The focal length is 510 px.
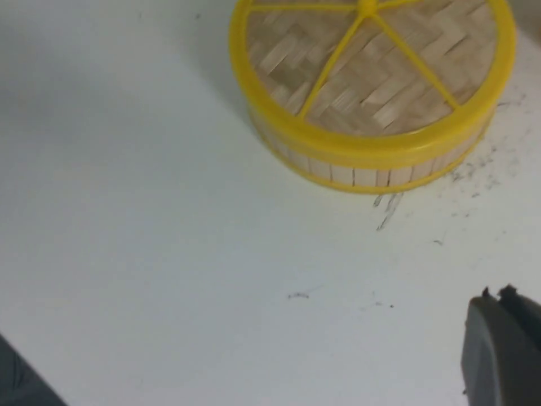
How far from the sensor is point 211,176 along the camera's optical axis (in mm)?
468

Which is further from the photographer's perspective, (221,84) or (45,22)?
(45,22)

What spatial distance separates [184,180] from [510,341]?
405mm

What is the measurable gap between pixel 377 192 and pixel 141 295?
21.8 cm

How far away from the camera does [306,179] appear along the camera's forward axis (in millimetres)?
452

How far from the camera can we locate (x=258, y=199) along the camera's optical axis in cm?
45.3

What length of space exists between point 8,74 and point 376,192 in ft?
1.303

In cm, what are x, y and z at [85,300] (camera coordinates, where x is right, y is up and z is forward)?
(-15.6, -8.3, 44.4)

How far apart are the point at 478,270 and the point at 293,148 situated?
177 mm

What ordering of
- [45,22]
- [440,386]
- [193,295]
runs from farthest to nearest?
[45,22] → [193,295] → [440,386]

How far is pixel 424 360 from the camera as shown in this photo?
382 mm

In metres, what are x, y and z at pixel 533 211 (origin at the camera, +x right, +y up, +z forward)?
(0.216, -0.007, 0.410)

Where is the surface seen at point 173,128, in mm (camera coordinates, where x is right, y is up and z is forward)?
(-92, 71, 493)

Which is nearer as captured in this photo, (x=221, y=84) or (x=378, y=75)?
(x=378, y=75)

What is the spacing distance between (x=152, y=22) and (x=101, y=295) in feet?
0.926

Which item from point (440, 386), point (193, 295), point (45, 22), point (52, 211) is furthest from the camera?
point (45, 22)

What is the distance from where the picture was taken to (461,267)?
1.321 feet

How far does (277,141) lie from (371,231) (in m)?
0.109

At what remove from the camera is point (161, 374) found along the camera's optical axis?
1.348ft

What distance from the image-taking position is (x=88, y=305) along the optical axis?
442mm

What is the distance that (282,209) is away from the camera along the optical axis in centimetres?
44.6

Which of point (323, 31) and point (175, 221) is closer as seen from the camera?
point (323, 31)

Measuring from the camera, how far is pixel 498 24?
389 mm
